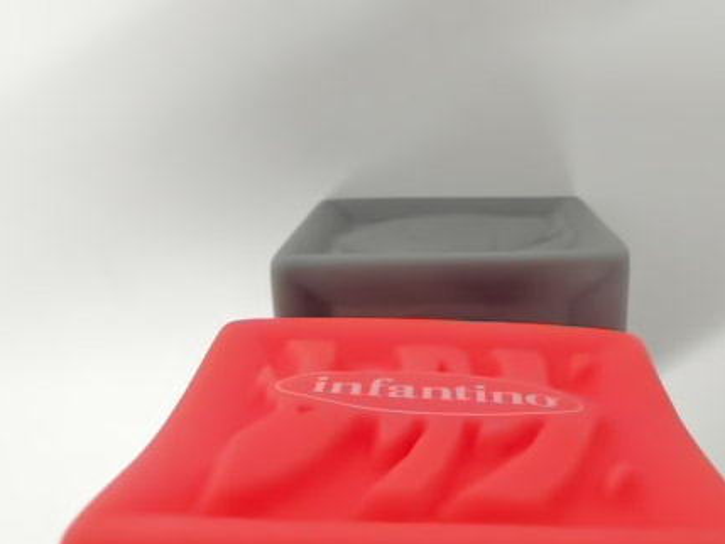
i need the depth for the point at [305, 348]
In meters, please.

The depth is 0.098 m.

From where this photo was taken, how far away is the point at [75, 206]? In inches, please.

I'd say 7.4 in.

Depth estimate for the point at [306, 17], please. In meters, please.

Its depth is about 0.173 m.

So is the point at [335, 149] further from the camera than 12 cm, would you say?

yes

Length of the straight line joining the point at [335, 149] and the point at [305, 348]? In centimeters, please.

About 8.7 cm.

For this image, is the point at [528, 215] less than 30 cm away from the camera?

yes

